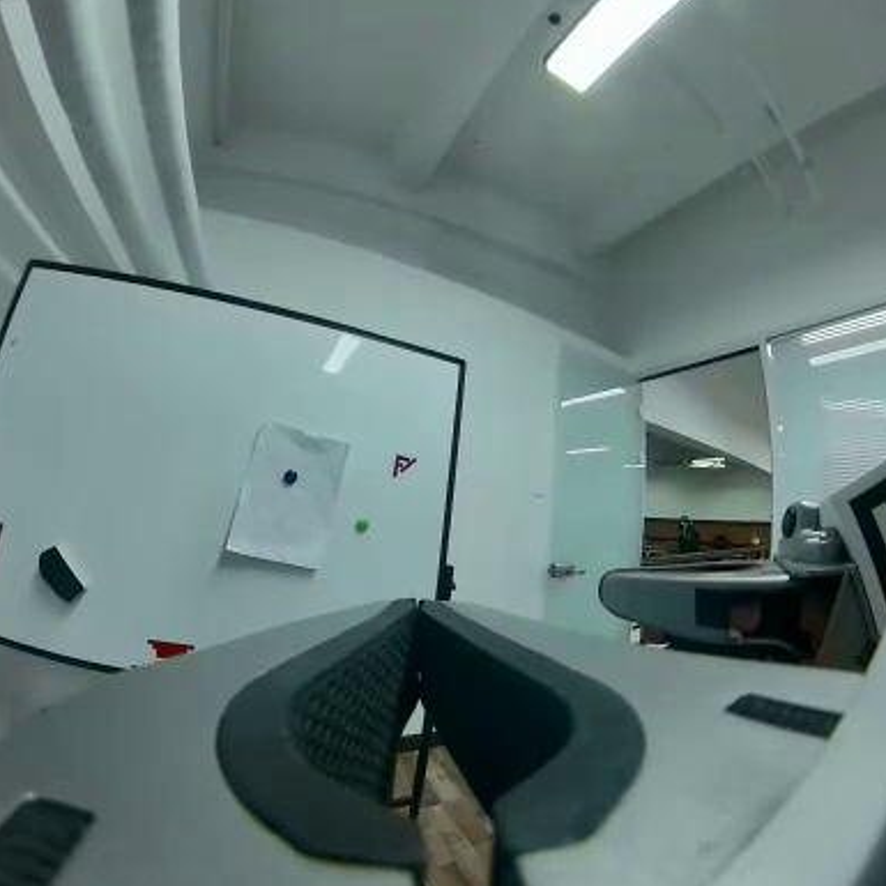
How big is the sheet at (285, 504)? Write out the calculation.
Actual span: about 30.2 cm
Edges: (270, 563), (305, 434)
Span in pixels = sqrt((305 - 270)^2 + (563 - 434)^2) = 134 px
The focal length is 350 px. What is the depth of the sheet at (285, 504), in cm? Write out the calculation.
Depth = focal length * actual span / span in pixels = 350 * 30.2 / 134 = 78.9 cm
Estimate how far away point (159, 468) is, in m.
0.634
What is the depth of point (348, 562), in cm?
78.3
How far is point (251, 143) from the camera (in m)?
1.571
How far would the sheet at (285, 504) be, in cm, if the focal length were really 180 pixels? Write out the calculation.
Depth = focal length * actual span / span in pixels = 180 * 30.2 / 134 = 40.6 cm
